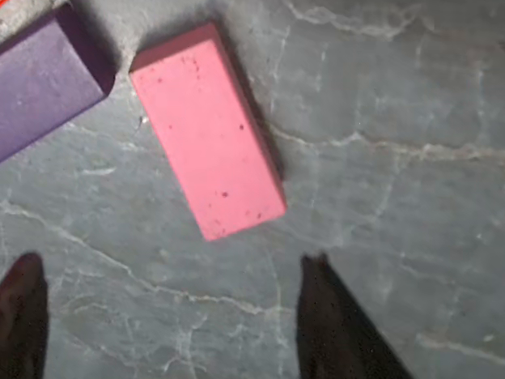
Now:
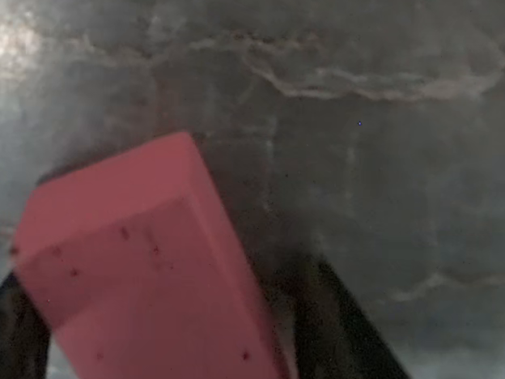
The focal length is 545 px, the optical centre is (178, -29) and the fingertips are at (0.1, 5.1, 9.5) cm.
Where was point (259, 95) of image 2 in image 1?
[283, 14]
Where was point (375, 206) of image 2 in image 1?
[330, 87]
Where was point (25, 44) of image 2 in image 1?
out of view
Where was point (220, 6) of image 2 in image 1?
out of view
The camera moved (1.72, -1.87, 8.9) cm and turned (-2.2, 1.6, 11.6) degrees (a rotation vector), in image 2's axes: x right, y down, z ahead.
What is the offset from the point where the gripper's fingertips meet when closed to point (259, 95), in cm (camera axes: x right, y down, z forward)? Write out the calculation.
Match in image 1: (283, 14)
Lens distortion: small
Corrected for the turn = (283, 14) rotated by (2.2, -1.6, -11.6) degrees = (272, -27)
Disparity in y = -27 - 95 = -122 px
Pixels from centre = -27 - (-29) = 2 px
Depth = (focal length * move down - pixels from centre * move ahead) / disparity = (545 * (-1.87) - 2 * 8.9) / (-122) = (-1019.15 - 17.8) / (-122) = -1036.95 / (-122) = 8.5 cm
Right of the camera = (x - centre x) * depth / focal length = (259 - 178) * 8.5 / 545 = 1.3 cm
Down from the camera = (y - centre y) * depth / focal length = (95 - (-29)) * 8.5 / 545 = 1.9 cm
Offset = (right, down, depth) - fingertips = (1.3, 1.9, 8.5) - (0.1, 5.1, 9.5) = (1.2, -3.2, -1.0) cm
Would closing now pinch that exact spot? no
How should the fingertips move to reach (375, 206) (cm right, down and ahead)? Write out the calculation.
Match in image 1: (330, 87)
Lens distortion: small
Corrected for the turn = (330, 87) rotated by (2.2, -1.6, -11.6) degrees = (331, 34)
Disparity in y = 34 - 206 = -172 px
Pixels from centre = 34 - (-29) = 63 px
Depth = (focal length * move down - pixels from centre * move ahead) / disparity = (545 * (-1.87) - 63 * 8.9) / (-172) = (-1019.15 - 560.7) / (-172) = -1579.85 / (-172) = 9.2 cm
Right of the camera: about 3.3 cm
Down from the camera: about 3.7 cm
Offset = (right, down, depth) - fingertips = (3.3, 3.7, 9.2) - (0.1, 5.1, 9.5) = (3.2, -1.4, -0.3) cm
Would closing now pinch that exact spot? maybe
